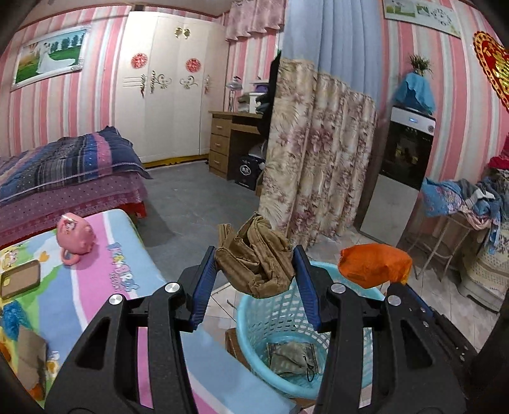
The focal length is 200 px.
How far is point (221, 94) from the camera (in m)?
2.58
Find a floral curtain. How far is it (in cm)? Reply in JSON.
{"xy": [318, 175], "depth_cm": 87.5}
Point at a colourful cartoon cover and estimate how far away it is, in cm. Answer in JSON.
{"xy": [104, 287], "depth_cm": 23.3}
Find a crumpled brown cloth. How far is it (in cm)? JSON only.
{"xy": [258, 264], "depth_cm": 10.3}
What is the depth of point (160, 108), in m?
2.07
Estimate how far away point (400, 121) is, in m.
0.99
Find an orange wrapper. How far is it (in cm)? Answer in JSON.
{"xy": [374, 266], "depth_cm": 15.1}
